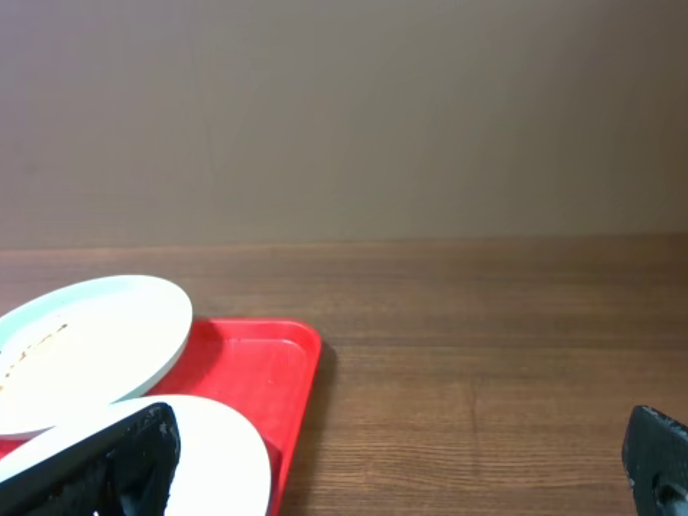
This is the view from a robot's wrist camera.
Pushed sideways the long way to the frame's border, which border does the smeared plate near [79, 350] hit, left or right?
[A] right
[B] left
[A] right
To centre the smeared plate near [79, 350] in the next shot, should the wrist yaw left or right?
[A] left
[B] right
[A] left
